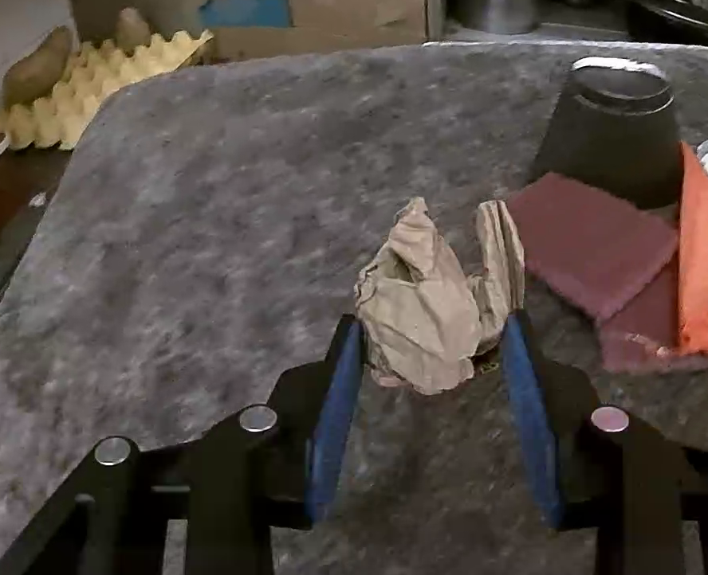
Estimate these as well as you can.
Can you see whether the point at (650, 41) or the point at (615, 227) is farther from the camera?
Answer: the point at (650, 41)
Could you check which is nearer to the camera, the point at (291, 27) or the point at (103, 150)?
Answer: the point at (103, 150)
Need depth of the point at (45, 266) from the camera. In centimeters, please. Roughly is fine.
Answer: 25 centimetres
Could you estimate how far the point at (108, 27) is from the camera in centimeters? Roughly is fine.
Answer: 68 centimetres
